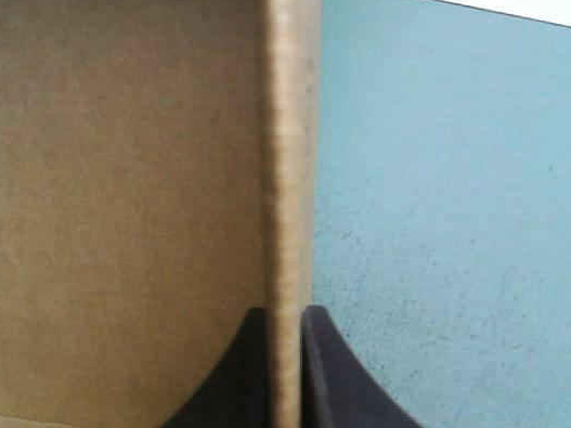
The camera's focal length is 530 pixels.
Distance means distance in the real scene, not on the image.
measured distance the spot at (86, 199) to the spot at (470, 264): 30.8 centimetres.
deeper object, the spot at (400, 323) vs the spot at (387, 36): The spot at (387, 36).
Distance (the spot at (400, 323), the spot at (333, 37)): 25.7 centimetres.
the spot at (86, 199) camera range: 17.3 centimetres.
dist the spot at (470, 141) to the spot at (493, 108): 3.8 centimetres.
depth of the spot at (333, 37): 47.9 centimetres.
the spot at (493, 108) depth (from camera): 44.9 centimetres.
